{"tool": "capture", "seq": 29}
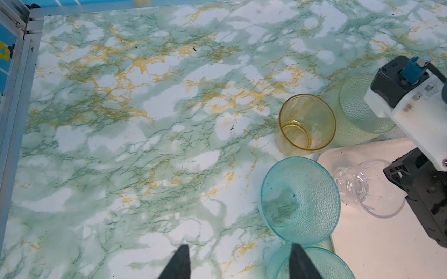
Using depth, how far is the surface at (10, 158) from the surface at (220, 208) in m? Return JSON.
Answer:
{"estimate_m": 0.325}
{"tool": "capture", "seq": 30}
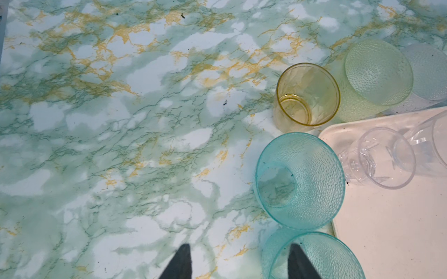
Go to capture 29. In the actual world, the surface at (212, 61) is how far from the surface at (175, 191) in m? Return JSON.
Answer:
{"estimate_m": 0.216}
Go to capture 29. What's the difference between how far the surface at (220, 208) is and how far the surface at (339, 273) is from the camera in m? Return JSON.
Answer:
{"estimate_m": 0.128}
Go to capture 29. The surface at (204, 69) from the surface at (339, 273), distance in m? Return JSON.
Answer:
{"estimate_m": 0.328}
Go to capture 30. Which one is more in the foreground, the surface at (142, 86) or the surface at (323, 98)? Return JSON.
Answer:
{"estimate": "surface at (323, 98)"}
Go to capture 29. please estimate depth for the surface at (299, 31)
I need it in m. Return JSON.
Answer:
{"estimate_m": 0.425}
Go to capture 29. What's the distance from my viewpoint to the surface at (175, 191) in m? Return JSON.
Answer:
{"estimate_m": 0.351}
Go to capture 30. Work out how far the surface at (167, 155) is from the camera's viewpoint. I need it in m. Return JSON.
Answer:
{"estimate_m": 0.327}
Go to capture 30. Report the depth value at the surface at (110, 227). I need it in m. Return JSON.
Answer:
{"estimate_m": 0.310}
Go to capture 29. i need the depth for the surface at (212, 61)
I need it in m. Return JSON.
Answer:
{"estimate_m": 0.412}
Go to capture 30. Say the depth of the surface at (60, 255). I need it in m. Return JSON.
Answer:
{"estimate_m": 0.305}
